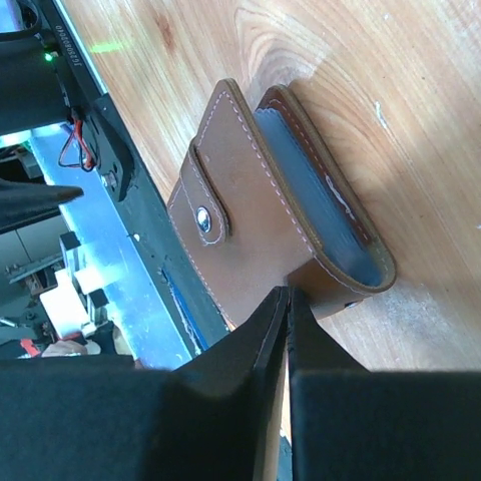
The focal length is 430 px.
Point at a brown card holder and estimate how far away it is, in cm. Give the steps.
Position in the image: (269, 217)
Edge pixels: (204, 112), (324, 315)
Span in the image = sqrt((324 - 204)^2 + (315 - 112)^2) = 236 px
True span ≈ 7.4 cm
Depth = focal length * true span / span in the image = 430 * 7.4 / 236 = 13.5 cm
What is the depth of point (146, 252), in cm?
36.0
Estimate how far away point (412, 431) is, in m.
0.031
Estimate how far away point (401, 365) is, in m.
0.147
